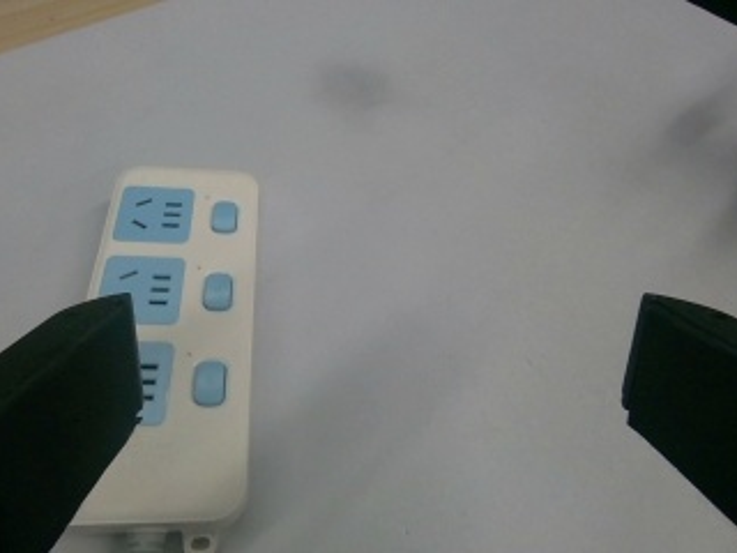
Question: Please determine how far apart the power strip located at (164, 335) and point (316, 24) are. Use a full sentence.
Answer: A straight line from the power strip located at (164, 335) to point (316, 24) would be 29.9 cm long.

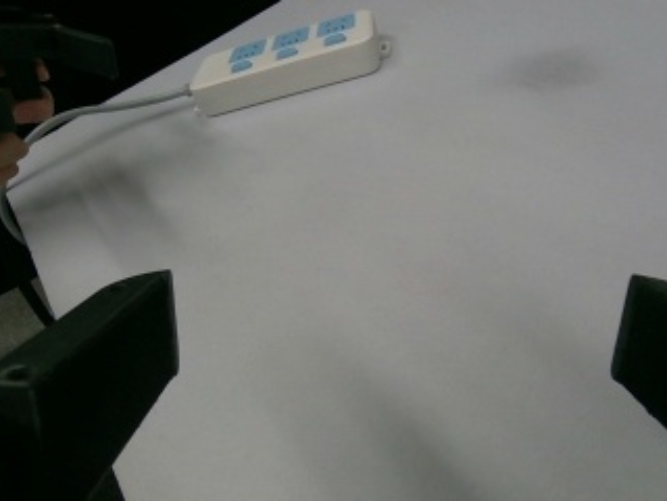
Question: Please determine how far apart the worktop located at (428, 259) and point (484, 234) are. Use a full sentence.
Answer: A straight line from the worktop located at (428, 259) to point (484, 234) would be 3.0 cm long.

